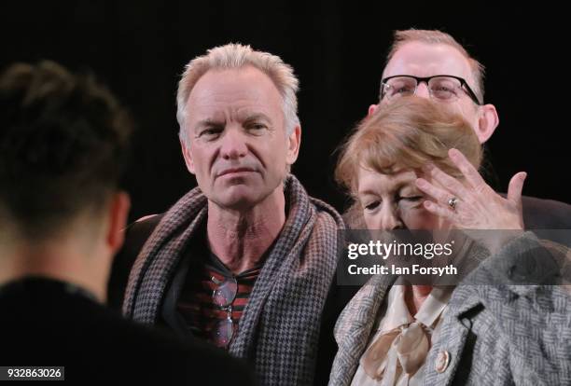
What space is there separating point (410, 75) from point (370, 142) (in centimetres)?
111

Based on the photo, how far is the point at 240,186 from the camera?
506cm

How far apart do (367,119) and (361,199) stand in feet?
0.86

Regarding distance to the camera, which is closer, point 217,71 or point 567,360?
point 567,360

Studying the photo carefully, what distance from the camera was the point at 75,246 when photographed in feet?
9.54

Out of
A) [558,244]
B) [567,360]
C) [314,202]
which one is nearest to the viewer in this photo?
[567,360]

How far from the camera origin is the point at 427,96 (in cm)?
543

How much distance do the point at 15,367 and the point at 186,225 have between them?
2.52 metres

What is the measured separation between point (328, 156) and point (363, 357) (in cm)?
118

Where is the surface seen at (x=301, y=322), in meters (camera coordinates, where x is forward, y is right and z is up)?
(4.81, 0.04, -0.34)

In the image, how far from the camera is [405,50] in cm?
566

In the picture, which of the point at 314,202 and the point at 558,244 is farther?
the point at 314,202

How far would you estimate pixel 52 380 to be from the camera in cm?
275

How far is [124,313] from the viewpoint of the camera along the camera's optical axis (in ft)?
16.6

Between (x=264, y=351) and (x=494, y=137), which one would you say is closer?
(x=264, y=351)

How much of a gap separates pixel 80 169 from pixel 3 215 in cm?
15

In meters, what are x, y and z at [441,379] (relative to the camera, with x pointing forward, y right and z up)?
(4.01, 0.34, -0.41)

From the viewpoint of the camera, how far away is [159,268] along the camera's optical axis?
16.7 feet

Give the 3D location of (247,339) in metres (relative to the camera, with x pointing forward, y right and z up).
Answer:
(4.76, -0.10, -0.38)

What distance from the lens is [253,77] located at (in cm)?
514

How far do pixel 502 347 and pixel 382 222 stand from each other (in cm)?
66

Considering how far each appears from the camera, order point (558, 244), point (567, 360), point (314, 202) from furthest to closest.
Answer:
point (314, 202)
point (558, 244)
point (567, 360)

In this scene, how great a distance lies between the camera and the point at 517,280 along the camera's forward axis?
3.92 metres
